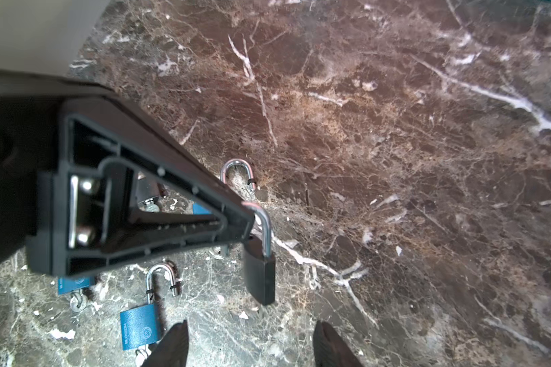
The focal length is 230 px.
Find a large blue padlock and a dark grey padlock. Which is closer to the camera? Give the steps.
Large blue padlock: at (142, 332), depth ≈ 22.6 cm
Dark grey padlock: at (259, 266), depth ≈ 11.7 cm
Compare the depths: 11.7 < 22.6
Answer: dark grey padlock
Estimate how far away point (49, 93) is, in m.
0.066
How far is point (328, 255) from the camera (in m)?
0.230
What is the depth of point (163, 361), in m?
0.070
